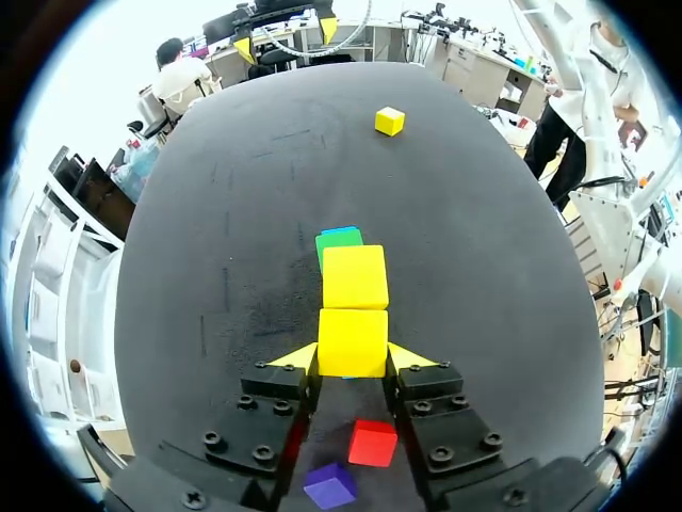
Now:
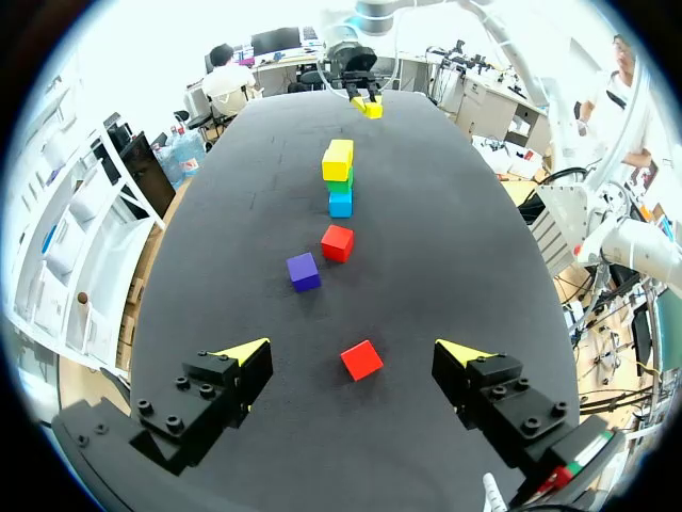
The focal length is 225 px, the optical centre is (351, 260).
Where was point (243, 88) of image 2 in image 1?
[197, 81]
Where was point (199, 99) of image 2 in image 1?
[153, 103]
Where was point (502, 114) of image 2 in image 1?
[493, 80]
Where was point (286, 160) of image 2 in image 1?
[236, 226]
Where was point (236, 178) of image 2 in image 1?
[168, 274]
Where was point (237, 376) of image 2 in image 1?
on the gripper
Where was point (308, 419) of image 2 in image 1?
out of view
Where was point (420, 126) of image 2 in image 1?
[441, 119]
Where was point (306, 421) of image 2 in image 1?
out of view
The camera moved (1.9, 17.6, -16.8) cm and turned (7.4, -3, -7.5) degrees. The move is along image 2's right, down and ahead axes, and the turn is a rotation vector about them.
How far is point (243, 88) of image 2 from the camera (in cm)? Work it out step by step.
In image 1: (197, 81)
Lens distortion: too large to triangulate
Depth ≈ 138.6 cm
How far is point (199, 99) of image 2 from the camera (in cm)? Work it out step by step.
In image 1: (153, 103)
Lens distortion: too large to triangulate
Depth ≈ 172.9 cm
